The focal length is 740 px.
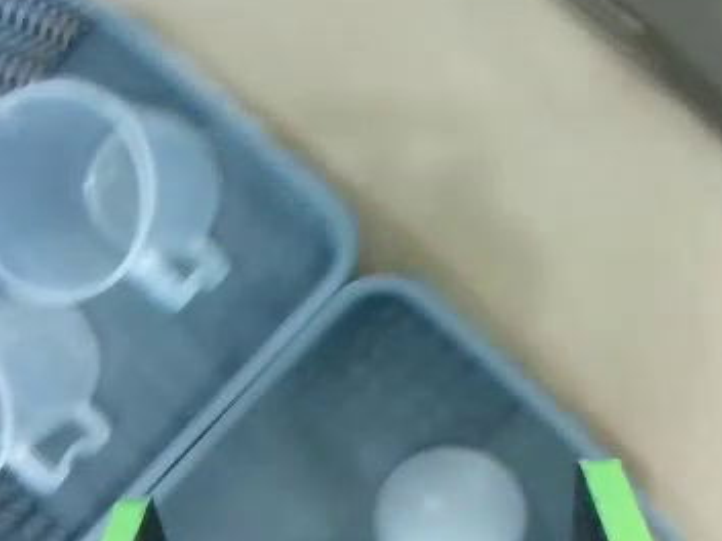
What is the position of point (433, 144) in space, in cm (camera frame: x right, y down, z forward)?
(3.9, -6.7, 39.4)

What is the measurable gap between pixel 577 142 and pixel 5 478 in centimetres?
41.0

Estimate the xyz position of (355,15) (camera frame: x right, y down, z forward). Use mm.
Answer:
(-1, -139, 390)

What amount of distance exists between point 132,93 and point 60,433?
0.216m

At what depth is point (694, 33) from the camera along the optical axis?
1.193ft

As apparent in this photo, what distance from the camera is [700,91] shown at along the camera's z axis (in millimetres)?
353

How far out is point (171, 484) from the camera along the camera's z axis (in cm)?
29.6

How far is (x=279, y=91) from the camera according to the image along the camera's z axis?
40.0 cm

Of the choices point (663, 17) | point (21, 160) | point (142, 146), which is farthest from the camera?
point (663, 17)

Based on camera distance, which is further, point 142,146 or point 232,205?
point 232,205

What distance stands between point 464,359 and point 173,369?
167 mm

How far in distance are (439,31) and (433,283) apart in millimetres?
136

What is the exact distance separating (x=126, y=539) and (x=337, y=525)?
0.319 metres

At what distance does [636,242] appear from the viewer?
0.387 metres

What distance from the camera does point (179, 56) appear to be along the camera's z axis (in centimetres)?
40.5

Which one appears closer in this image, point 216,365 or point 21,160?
point 21,160

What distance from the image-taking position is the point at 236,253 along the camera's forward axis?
40.8cm

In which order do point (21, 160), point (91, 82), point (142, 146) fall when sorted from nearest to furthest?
point (142, 146) → point (21, 160) → point (91, 82)

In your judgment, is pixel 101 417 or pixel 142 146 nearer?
pixel 142 146

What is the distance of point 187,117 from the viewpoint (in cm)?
40.3

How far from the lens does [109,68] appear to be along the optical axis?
40.5 cm

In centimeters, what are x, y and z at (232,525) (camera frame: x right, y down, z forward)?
(-7.6, 15.5, 42.9)

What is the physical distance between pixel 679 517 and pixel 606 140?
0.734 ft
